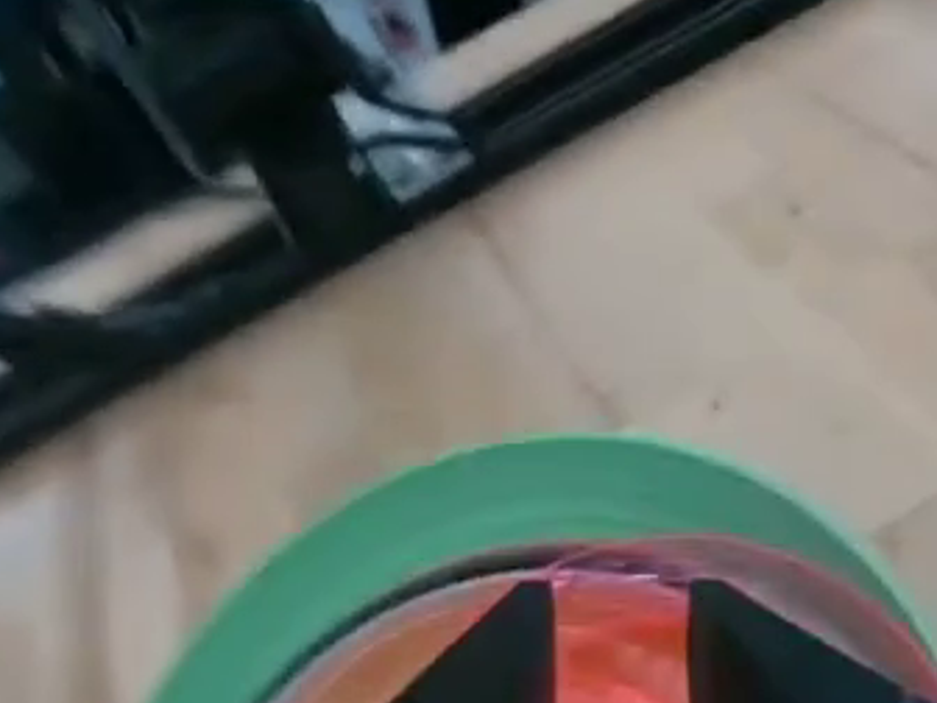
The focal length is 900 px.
TCP to the light green plate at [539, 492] along tool axis - 0.178 m.
left/right shift for the light green plate - 0.007 m left.
